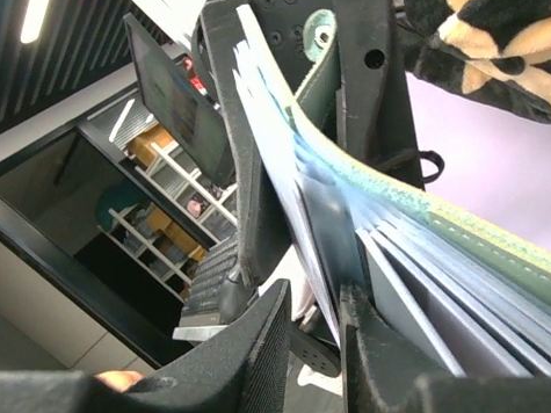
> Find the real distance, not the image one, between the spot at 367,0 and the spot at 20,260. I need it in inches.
175.3 in
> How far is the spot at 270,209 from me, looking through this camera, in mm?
171 mm
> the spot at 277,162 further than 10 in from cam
nope
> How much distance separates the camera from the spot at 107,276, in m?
4.566 m
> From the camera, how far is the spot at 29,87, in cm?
412.7 cm
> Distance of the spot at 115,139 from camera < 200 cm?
nope
